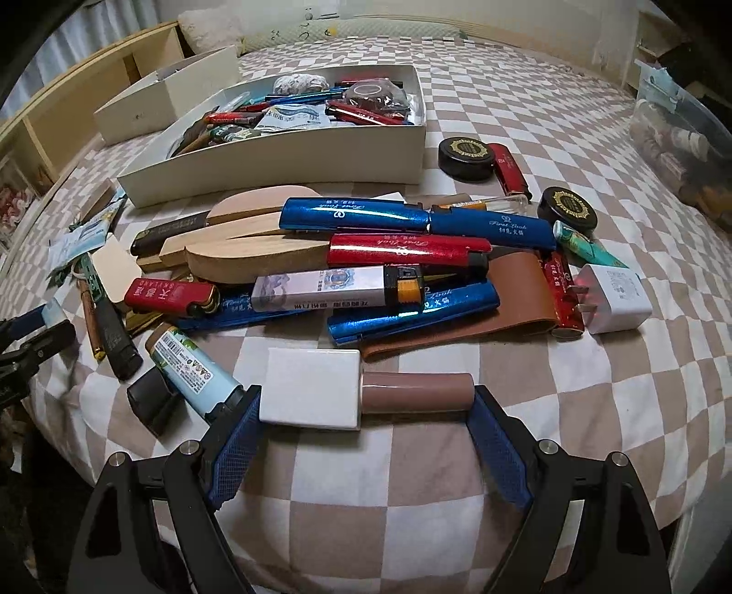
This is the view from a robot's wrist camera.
the brown cylinder @ [384, 392] width estimate: 1.5 centimeters
measured distance the brown cylinder @ [384, 392] to the small white box @ [311, 386]: 2.8 centimeters
viewer distance to the brown cylinder @ [384, 392]: 10.2 centimeters
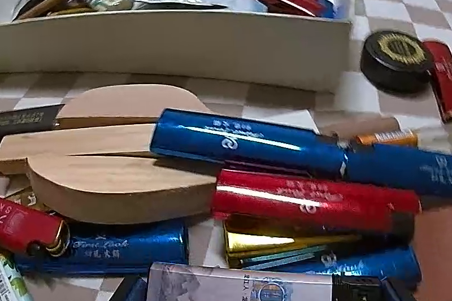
measured distance the red lighter @ [23, 230] to the printed lighter @ [190, 135]: 8.2 centimeters
viewer distance to the printed lighter @ [190, 135]: 14.0 centimeters
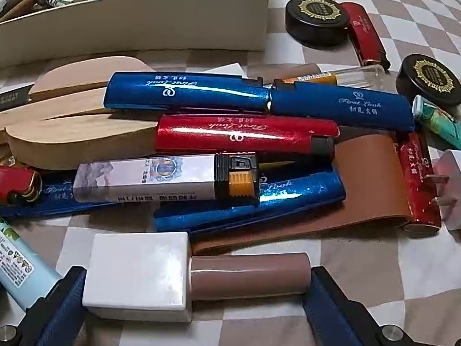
measured distance the brown cylinder @ [276, 274] to the small white box @ [137, 274]: 4.9 centimeters
viewer distance to the brown cylinder @ [276, 274]: 10.3 centimeters
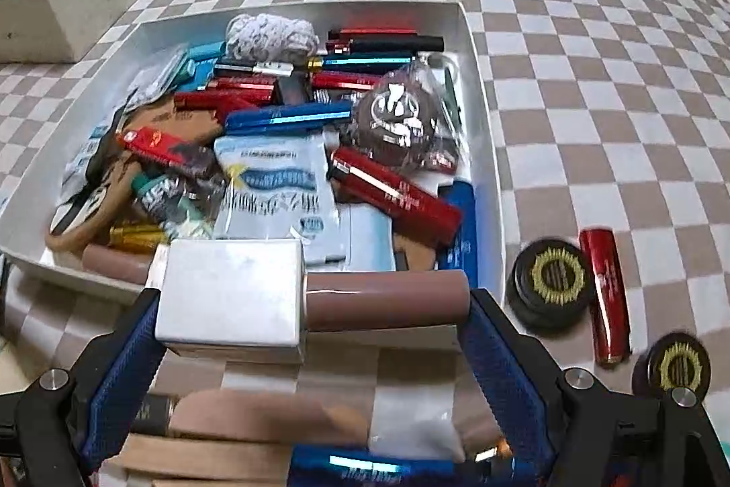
measured distance the shallow white tray @ [23, 223] to the brown tube @ [340, 301]: 26.9 centimeters
viewer distance to the shallow white tray @ [23, 223]: 25.0 centimeters
